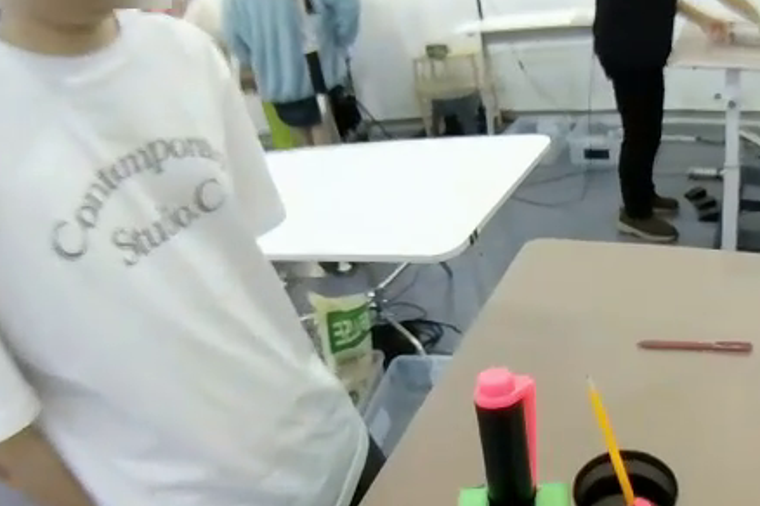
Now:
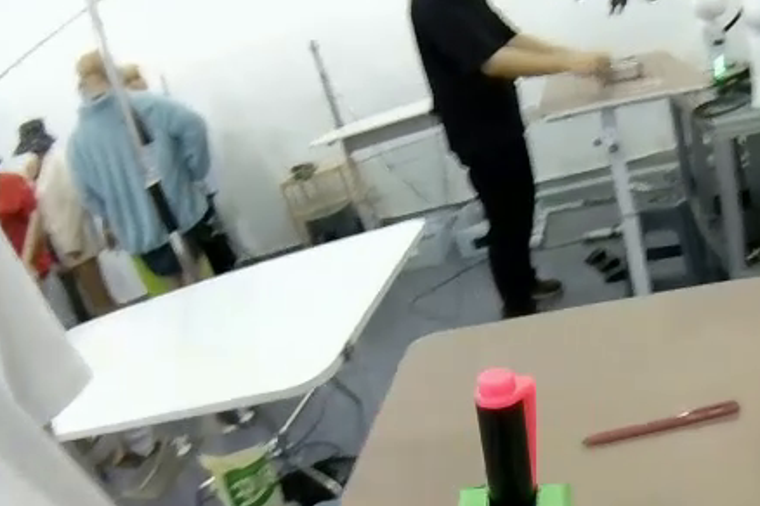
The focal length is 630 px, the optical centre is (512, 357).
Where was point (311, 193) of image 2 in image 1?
[440, 72]
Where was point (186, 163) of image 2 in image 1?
[335, 30]
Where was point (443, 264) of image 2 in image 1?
[553, 165]
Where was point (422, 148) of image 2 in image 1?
[556, 55]
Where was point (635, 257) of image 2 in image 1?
[729, 206]
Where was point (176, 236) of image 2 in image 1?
[321, 98]
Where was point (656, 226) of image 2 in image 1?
[756, 181]
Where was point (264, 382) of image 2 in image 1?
[405, 246]
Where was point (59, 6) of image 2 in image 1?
out of view
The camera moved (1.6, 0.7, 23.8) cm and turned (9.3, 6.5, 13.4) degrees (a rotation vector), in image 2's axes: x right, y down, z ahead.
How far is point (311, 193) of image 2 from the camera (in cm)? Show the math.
Same point in image 1: (440, 72)
Lens distortion: too large to triangulate
Depth by eye ≈ 382.1 cm
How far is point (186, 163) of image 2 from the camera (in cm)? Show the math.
Same point in image 1: (335, 30)
Lens distortion: too large to triangulate
Depth by eye ≈ 219.1 cm
